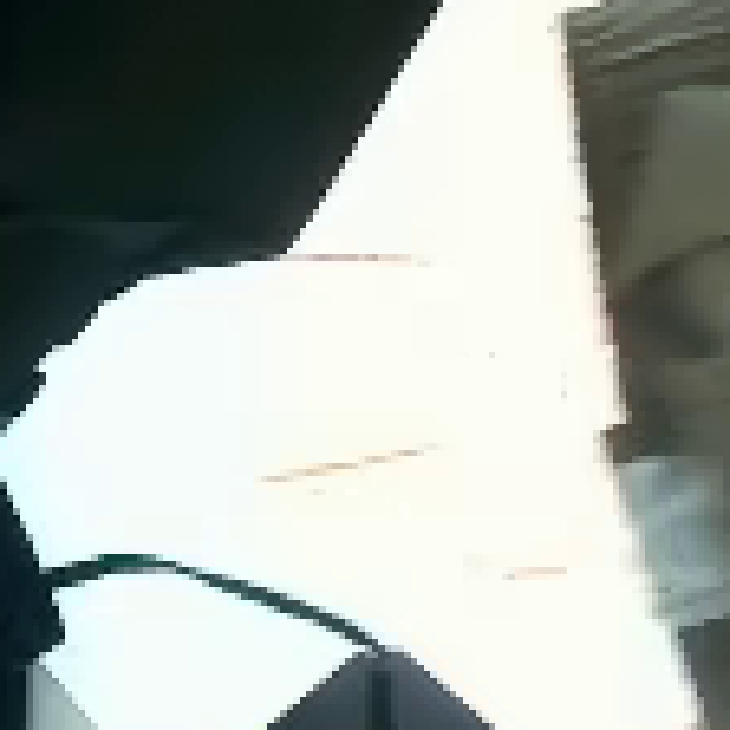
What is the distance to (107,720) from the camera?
48.2 cm

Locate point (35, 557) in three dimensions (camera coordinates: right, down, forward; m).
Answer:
(-0.103, 0.060, 0.489)

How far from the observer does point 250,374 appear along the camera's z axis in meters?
0.482

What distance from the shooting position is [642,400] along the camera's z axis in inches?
17.49

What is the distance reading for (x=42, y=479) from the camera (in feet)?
1.623

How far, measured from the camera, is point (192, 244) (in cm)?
48.5

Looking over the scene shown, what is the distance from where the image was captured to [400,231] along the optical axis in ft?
1.557

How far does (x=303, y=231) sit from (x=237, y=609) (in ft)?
0.386

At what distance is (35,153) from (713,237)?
0.698 ft

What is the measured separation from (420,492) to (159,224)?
11.5cm

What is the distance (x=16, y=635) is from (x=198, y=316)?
113mm

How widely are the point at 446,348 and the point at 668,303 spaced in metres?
0.068

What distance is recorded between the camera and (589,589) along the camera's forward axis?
44.7cm

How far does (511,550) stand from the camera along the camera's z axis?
455 millimetres

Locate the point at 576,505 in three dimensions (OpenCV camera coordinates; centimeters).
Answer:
(6.1, 4.0, 45.1)

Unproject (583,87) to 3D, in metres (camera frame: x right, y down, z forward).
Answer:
(0.064, -0.081, 0.462)

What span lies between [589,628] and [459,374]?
0.083 metres

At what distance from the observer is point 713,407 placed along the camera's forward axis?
1.400 ft
